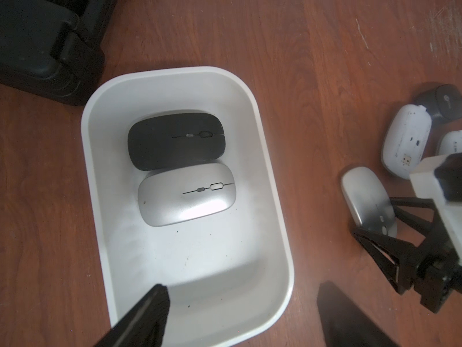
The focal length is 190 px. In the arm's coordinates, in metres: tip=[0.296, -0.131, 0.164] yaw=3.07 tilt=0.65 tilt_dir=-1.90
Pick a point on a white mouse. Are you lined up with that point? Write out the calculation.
White mouse: pixel (458, 141)
Spot straight below the gripper: (222, 242)
Offset right in the picture ≈ 0.359 m
Offset up in the picture ≈ 0.134 m
Picture right, in the arm's axes = (cos(yaw), sin(yaw)) = (cos(3.07), sin(3.07)) = (-0.997, 0.072)
Picture up, in the arm's axes = (-sin(yaw), cos(yaw)) = (-0.072, -0.997)
Move = offset right * picture right + offset up * picture up = 0.359 * (-0.997, 0.072) + 0.134 * (-0.072, -0.997) = (-0.368, -0.108) m
New position = tip + move = (0.296, -0.131) + (-0.368, -0.108) = (-0.072, -0.239) m
Length of the move = sqrt((-0.368)^2 + (-0.108)^2) = 0.384 m
Lined up (within 0.02 m)? 0.384 >= 0.02, so no
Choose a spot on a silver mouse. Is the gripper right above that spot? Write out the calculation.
Silver mouse: pixel (186, 193)
Spot straight below the gripper: (222, 242)
Offset right in the picture ≈ -0.042 m
Offset up in the picture ≈ 0.053 m
Picture right, in the arm's axes = (cos(yaw), sin(yaw)) = (cos(3.07), sin(3.07)) = (-0.997, 0.072)
Picture up, in the arm's axes = (-sin(yaw), cos(yaw)) = (-0.072, -0.997)
Move = offset right * picture right + offset up * picture up = -0.042 * (-0.997, 0.072) + 0.053 * (-0.072, -0.997) = (0.038, -0.056) m
New position = tip + move = (0.296, -0.131) + (0.038, -0.056) = (0.334, -0.187) m
Length of the move = sqrt(0.038^2 + (-0.056)^2) = 0.068 m
Lined up (within 0.02 m)? 0.068 >= 0.02, so no
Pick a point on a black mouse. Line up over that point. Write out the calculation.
Black mouse: pixel (177, 140)
Spot straight below the gripper: (222, 242)
Offset right in the picture ≈ -0.055 m
Offset up in the picture ≈ 0.110 m
Picture right, in the arm's axes = (cos(yaw), sin(yaw)) = (cos(3.07), sin(3.07)) = (-0.997, 0.072)
Picture up, in the arm's axes = (-sin(yaw), cos(yaw)) = (-0.072, -0.997)
Move = offset right * picture right + offset up * picture up = -0.055 * (-0.997, 0.072) + 0.110 * (-0.072, -0.997) = (0.047, -0.114) m
New position = tip + move = (0.296, -0.131) + (0.047, -0.114) = (0.343, -0.245) m
Length of the move = sqrt(0.047^2 + (-0.114)^2) = 0.123 m
Already lined up (within 0.02 m)? 0.123 >= 0.02, so no
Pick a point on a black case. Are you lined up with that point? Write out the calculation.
Black case: pixel (36, 51)
Spot straight below the gripper: (222, 242)
Offset right in the picture ≈ -0.170 m
Offset up in the picture ≈ 0.166 m
Picture right, in the arm's axes = (cos(yaw), sin(yaw)) = (cos(3.07), sin(3.07)) = (-0.997, 0.072)
Picture up, in the arm's axes = (-sin(yaw), cos(yaw)) = (-0.072, -0.997)
Move = offset right * picture right + offset up * picture up = -0.170 * (-0.997, 0.072) + 0.166 * (-0.072, -0.997) = (0.158, -0.178) m
New position = tip + move = (0.296, -0.131) + (0.158, -0.178) = (0.454, -0.309) m
Length of the move = sqrt(0.158^2 + (-0.178)^2) = 0.238 m
Lined up (within 0.02 m)? 0.238 >= 0.02, so no
